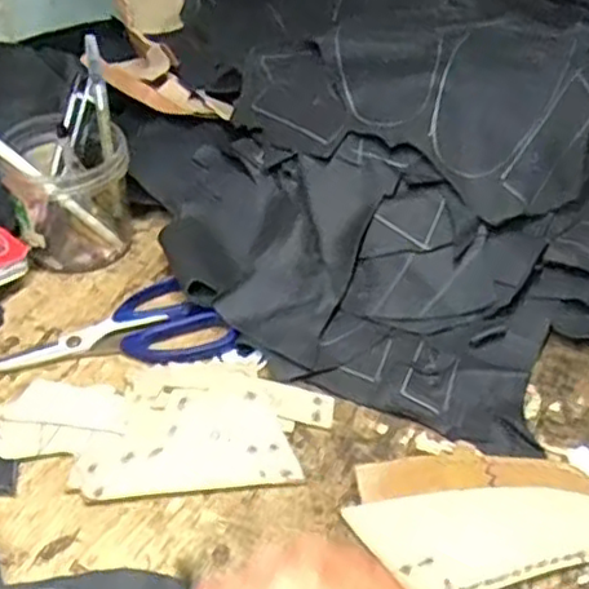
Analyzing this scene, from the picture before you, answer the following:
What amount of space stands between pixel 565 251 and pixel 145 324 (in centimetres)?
30.6

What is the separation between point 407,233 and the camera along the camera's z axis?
0.588 m

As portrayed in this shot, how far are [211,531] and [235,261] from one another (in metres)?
0.207

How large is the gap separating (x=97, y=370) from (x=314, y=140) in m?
0.237

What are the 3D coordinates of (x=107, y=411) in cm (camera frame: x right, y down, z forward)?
(-11.8, 7.4, 51.3)

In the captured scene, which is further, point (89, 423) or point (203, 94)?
point (203, 94)

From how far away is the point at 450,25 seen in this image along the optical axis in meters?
0.675

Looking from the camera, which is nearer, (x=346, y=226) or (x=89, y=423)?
(x=89, y=423)

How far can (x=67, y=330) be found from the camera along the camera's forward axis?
1.878 feet

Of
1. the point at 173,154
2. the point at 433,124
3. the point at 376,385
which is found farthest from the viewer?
the point at 173,154

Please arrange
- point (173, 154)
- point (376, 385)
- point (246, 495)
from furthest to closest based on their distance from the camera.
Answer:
1. point (173, 154)
2. point (376, 385)
3. point (246, 495)

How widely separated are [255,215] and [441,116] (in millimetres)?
155

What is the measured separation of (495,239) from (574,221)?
7.0 centimetres

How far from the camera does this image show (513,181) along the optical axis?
587 mm

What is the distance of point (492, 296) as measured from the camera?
56.3 cm

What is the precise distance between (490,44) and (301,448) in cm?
35.5

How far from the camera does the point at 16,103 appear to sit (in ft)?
2.246

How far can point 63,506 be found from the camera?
0.463m

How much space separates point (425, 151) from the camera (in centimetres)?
59.3

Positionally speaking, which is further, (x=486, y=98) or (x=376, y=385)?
(x=486, y=98)

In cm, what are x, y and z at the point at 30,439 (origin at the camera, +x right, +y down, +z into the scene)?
(-16.2, 8.9, 49.8)

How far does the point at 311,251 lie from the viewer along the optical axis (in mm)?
577

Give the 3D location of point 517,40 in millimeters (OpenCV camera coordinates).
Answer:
(175, -199, 638)
